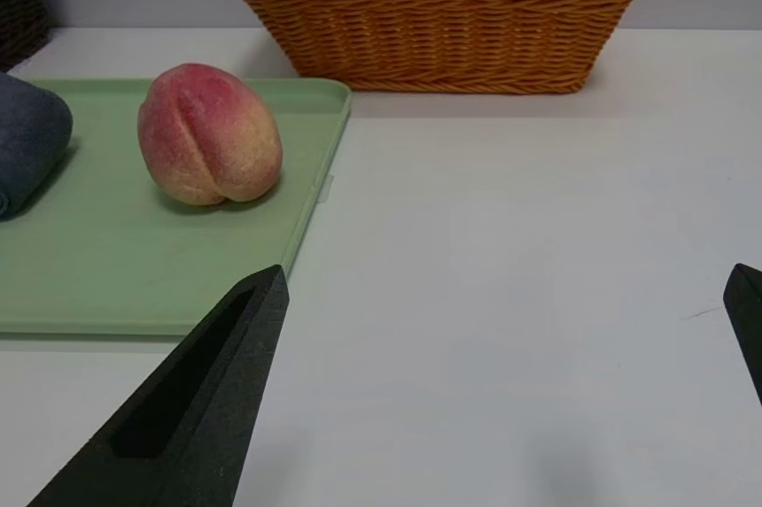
With respect to the orange basket seen at (507, 40), the tray seen at (117, 261) is positioned to the left in the frame.
Which way the peach moves to reach the orange basket seen at (507, 40), left or right in the image: right.
The answer for where the orange basket seen at (507, 40) is vertically in the image relative to the tray seen at (117, 261) is up.
Toward the orange basket seen at (507, 40), the peach must move in the image in this vertical direction: up.
